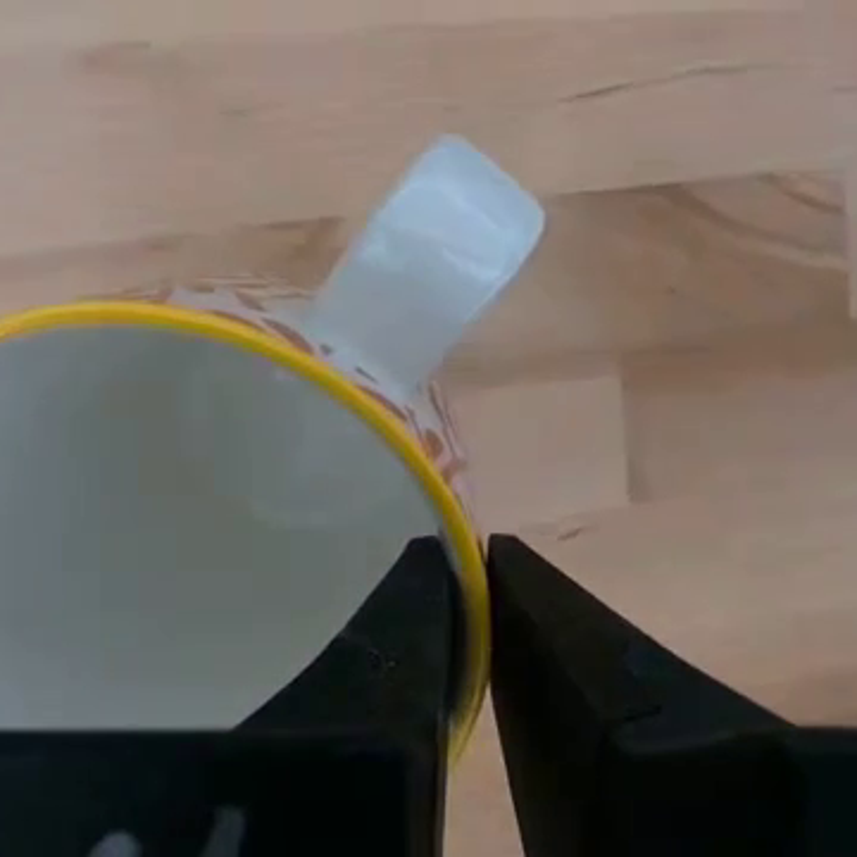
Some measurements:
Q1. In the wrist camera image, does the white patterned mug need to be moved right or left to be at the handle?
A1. right

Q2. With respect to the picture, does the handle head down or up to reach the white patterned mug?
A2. down

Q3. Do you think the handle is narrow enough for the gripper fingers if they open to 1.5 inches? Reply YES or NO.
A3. YES

